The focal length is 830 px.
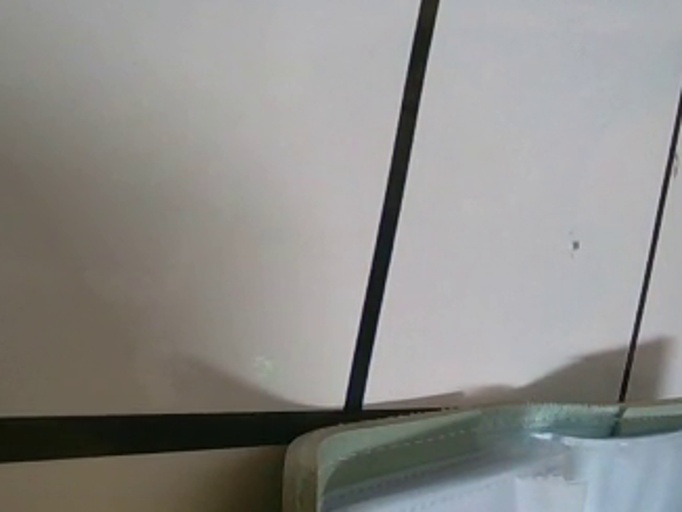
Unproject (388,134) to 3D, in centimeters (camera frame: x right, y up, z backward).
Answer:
(0.6, 1.5, -10.4)

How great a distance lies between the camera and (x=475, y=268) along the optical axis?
0.412 ft

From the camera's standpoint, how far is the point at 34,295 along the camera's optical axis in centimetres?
6.8

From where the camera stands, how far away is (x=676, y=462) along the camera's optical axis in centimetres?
19.0

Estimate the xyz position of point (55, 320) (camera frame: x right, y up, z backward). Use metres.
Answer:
(-0.025, -0.006, -0.070)

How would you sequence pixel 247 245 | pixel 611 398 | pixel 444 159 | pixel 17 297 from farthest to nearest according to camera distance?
pixel 611 398 → pixel 444 159 → pixel 247 245 → pixel 17 297

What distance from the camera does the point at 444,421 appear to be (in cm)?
11.6

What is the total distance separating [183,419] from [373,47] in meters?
0.05

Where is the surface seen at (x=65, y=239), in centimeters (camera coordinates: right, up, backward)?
(-2.4, 0.1, -7.0)

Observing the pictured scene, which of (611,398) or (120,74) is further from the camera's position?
(611,398)

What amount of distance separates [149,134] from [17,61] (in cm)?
1.4

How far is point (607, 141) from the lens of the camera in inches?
6.21

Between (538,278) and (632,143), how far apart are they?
4.4 centimetres

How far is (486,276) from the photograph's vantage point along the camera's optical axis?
0.423 ft

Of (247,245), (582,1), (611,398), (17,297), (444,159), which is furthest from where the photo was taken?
(611,398)

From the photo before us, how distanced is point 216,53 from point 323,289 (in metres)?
0.03

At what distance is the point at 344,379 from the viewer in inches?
4.08

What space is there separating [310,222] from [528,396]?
0.228 ft

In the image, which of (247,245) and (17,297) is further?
(247,245)

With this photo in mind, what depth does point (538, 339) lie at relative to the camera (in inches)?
5.76

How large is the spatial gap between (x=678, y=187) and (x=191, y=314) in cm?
14.6

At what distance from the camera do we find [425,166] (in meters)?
0.11

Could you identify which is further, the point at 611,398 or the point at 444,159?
the point at 611,398
